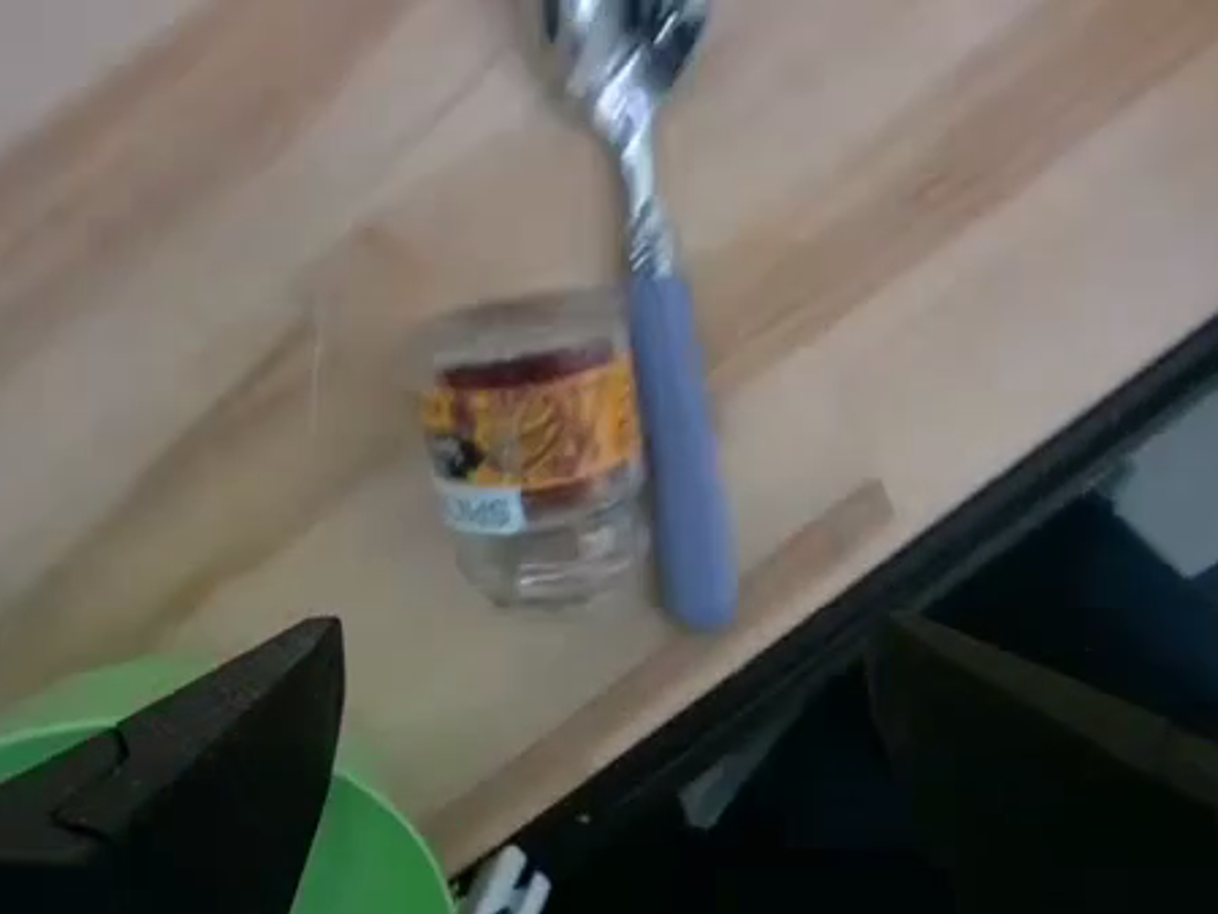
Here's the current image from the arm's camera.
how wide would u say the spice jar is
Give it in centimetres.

4.0

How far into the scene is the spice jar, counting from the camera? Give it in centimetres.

15.6

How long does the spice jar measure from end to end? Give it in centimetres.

6.5

